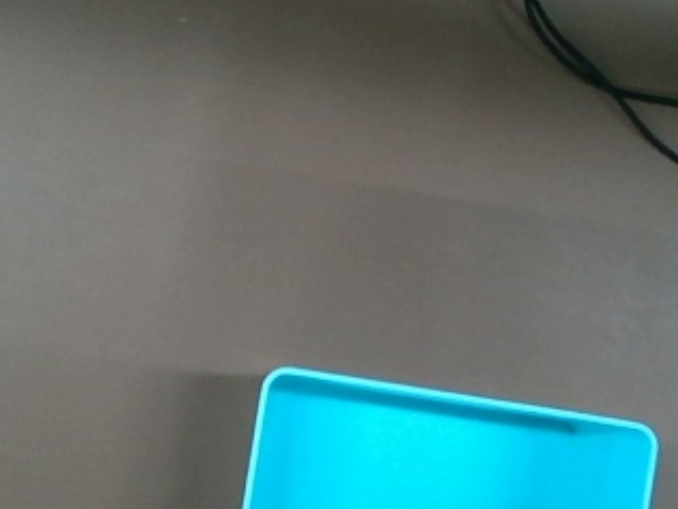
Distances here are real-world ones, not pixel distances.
How far is the point at (638, 255) away from the point at (181, 340)? Reply in plain English.
Best guess: 33.9 centimeters.
distance from camera to the point at (335, 310)? Reply in plain English.
Roughly 59.0 centimeters.
How far into the scene is the point at (554, 257), counting from the camera? Reply in plain English.
Depth: 61.2 centimeters.
